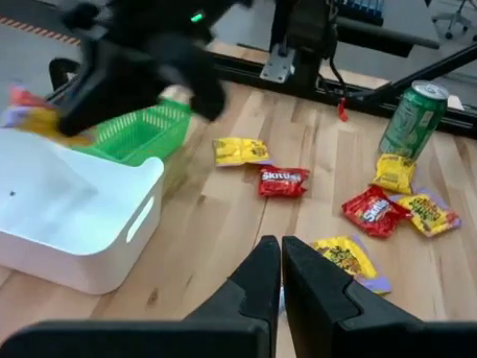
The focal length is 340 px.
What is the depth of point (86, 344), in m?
0.04
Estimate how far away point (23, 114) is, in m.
0.24
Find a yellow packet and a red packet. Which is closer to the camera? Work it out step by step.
Yellow packet: pixel (397, 167), depth ≈ 51.3 cm
Red packet: pixel (371, 210), depth ≈ 44.9 cm
Comparison: 44.9 < 51.3
Answer: red packet
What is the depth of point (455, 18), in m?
3.72
